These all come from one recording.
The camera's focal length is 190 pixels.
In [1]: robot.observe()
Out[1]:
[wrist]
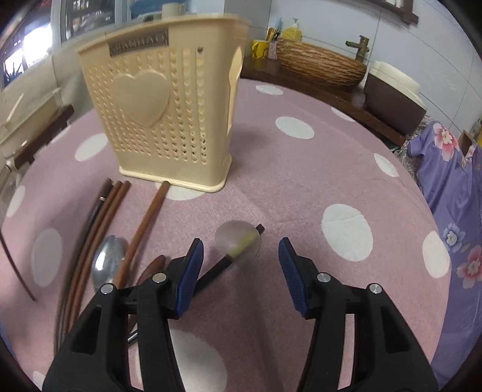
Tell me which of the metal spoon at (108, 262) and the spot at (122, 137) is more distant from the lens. the spot at (122, 137)
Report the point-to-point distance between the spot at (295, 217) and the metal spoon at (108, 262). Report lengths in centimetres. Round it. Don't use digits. eighteen centimetres
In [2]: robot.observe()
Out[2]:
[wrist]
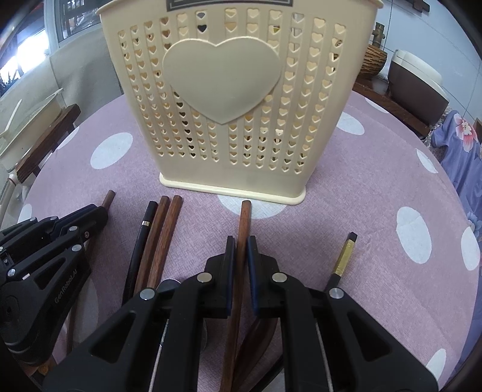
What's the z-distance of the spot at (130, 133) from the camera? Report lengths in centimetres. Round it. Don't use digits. twenty-two centimetres
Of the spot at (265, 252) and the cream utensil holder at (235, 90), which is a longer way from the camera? the spot at (265, 252)
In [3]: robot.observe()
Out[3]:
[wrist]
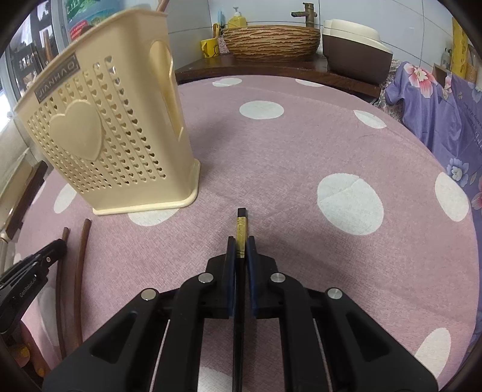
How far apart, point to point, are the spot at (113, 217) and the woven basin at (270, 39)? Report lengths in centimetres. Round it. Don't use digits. sixty-three centimetres
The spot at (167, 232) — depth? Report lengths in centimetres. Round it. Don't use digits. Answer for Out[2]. thirteen centimetres
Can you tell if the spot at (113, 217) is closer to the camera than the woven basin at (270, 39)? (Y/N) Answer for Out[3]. Y
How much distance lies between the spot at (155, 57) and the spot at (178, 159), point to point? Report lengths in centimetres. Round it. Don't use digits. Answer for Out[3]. eight centimetres
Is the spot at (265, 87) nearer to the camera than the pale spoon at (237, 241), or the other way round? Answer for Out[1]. the pale spoon at (237, 241)
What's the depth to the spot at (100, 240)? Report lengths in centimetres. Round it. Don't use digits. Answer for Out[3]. fifteen centimetres
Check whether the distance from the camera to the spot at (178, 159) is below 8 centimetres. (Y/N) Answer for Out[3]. N
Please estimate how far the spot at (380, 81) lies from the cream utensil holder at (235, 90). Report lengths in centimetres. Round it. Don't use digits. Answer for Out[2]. eighty-three centimetres
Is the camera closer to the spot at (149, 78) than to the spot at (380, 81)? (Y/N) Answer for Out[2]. Y
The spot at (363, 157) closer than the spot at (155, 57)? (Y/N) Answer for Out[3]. N
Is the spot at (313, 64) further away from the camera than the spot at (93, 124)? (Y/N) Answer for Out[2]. N
